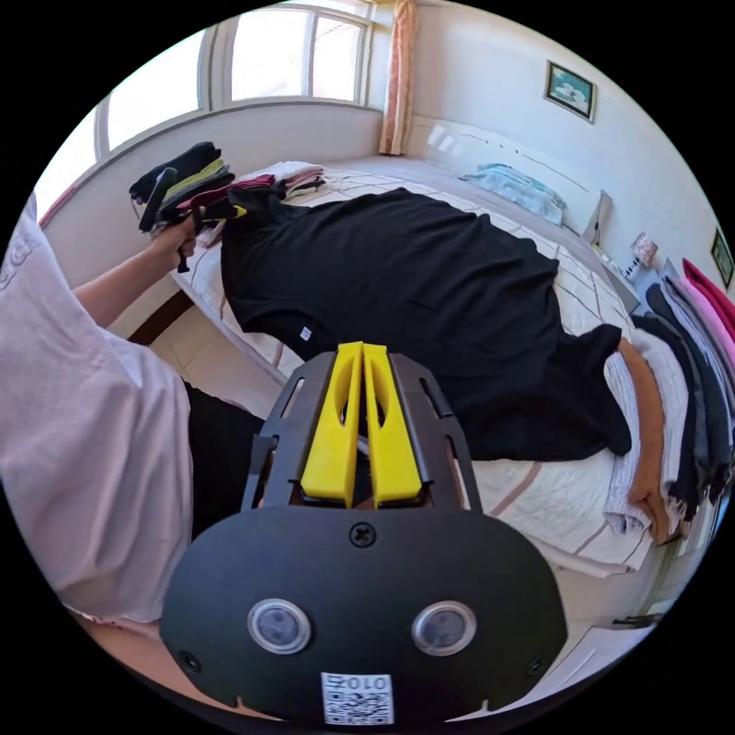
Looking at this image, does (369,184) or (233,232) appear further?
(369,184)

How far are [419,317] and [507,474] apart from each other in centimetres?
24.1

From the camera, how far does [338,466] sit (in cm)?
6.5

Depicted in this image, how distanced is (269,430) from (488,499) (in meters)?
0.281

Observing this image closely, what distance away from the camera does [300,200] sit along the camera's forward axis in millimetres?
577

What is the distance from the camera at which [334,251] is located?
365mm

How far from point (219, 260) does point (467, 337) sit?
549 millimetres

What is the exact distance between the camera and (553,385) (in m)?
0.233

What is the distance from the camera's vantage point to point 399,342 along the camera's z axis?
0.920ft

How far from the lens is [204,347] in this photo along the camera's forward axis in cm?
105.5

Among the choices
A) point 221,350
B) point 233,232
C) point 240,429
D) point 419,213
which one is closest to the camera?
point 240,429

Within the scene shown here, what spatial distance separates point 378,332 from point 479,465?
21.5 cm

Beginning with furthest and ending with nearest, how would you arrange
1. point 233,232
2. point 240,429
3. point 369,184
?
point 369,184
point 233,232
point 240,429

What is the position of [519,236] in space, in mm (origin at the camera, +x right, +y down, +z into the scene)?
(561, -512, 581)

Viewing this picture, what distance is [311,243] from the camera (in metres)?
0.378

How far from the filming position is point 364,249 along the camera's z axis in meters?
0.375

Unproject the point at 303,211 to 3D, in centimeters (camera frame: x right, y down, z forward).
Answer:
(-16.9, -42.3, 44.9)

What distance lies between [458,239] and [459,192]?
0.795 metres

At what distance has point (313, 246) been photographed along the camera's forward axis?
370 mm

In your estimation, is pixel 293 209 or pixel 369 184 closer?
pixel 293 209

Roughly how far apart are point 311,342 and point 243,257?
0.901 ft

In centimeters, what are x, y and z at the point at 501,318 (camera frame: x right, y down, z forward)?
(22.0, -9.2, 30.8)
